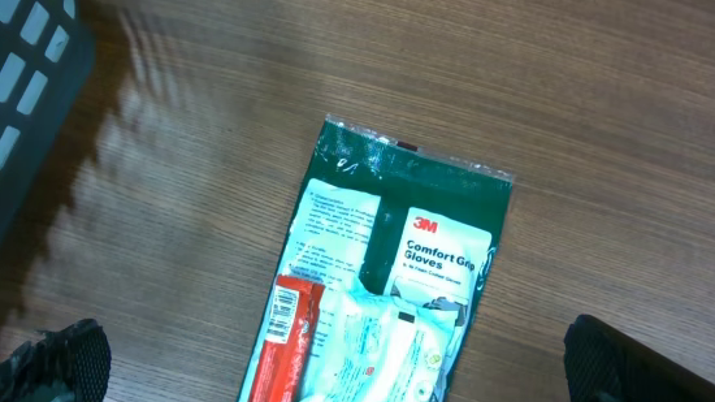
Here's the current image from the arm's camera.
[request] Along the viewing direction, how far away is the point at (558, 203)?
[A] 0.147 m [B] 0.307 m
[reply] B
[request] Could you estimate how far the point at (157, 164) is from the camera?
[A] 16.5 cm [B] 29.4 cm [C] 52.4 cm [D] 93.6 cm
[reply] B
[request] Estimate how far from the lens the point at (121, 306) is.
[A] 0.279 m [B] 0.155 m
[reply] A
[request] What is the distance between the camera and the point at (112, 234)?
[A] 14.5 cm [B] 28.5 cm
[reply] B
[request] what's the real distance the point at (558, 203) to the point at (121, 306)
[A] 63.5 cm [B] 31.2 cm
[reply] B
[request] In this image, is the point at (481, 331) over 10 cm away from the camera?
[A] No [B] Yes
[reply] B
